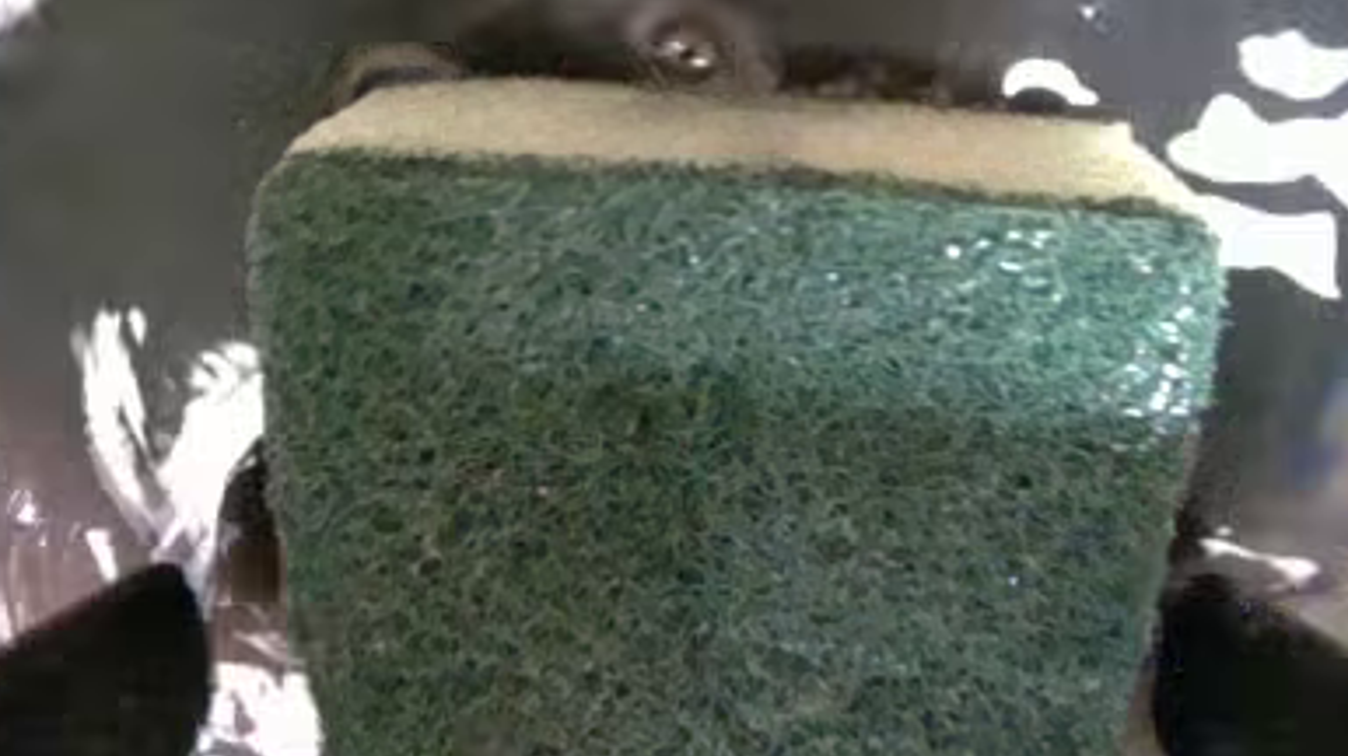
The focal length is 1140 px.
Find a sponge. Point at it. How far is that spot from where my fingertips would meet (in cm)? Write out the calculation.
Where the fingertips would meet: pixel (674, 630), depth: about 9.5 cm
Sponge: pixel (733, 509), depth: about 7.6 cm
Ahead = object depth - fingertip depth = 7.6 - 9.5 = -1.9 cm
Right of the fingertips: about 0.4 cm
Down from the fingertips: about -1.5 cm
Total distance = sqrt(ahead^2 + right^2 + down^2) = sqrt((-1.9)^2 + 0.4^2 + (-1.5)^2) = 2.5 cm
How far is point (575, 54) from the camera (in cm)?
9.3
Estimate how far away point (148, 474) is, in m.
0.105
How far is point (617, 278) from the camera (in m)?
0.072
